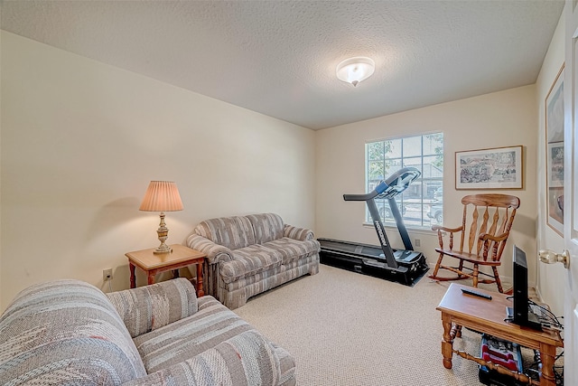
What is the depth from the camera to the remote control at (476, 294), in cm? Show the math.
Edge pixels: (461, 289), (492, 298)
Physical span across the view ≈ 24.0 cm
Span in pixels = √((492 − 461)² + (298 − 289)²) = 32 px
Focal length ≈ 230 px
Depth = focal length × physical span ÷ span in pixels = 230 × 24.0 ÷ 32 = 172.5 cm
